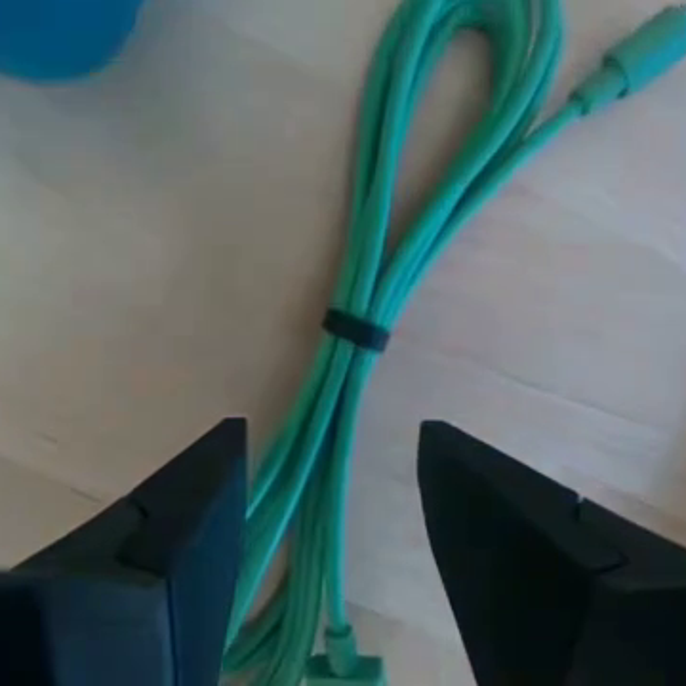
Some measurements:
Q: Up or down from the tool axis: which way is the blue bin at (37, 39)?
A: up
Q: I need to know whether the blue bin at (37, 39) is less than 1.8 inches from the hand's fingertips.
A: no
